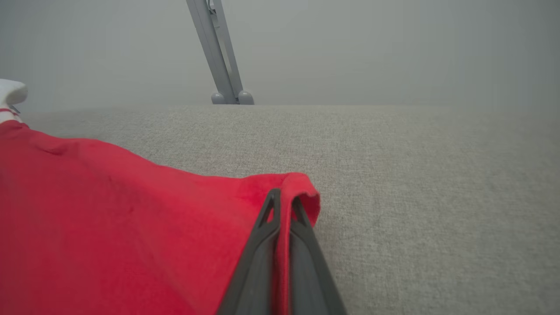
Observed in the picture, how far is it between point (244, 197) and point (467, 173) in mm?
180

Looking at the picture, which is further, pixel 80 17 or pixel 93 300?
pixel 80 17

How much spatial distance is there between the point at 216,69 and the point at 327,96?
0.952 feet

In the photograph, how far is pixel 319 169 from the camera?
184mm

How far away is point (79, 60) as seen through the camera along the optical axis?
601 mm

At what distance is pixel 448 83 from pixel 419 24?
0.144 metres

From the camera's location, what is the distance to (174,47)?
0.518 metres

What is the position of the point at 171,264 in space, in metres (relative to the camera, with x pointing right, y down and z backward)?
(-0.066, 0.055, -0.130)

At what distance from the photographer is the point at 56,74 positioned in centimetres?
66.2

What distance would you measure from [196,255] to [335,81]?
49.3cm

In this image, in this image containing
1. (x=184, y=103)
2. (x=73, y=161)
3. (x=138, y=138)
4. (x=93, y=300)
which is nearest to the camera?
(x=93, y=300)

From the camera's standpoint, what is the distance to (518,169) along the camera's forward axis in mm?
170

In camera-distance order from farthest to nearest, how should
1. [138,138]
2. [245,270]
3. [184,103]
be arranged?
[184,103] → [138,138] → [245,270]

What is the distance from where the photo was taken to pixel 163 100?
0.647 metres

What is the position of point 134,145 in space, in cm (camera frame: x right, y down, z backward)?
(-16.1, -3.4, -23.8)

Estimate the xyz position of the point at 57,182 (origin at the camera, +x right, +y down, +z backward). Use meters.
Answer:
(-0.201, 0.007, -0.188)

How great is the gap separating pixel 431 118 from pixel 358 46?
0.940 feet

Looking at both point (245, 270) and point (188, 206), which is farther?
point (188, 206)

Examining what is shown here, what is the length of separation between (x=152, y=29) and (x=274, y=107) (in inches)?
17.60

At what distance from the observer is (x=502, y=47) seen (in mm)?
369

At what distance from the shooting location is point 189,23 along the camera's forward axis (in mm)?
472

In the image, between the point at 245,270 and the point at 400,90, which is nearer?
the point at 245,270

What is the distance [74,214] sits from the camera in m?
0.166
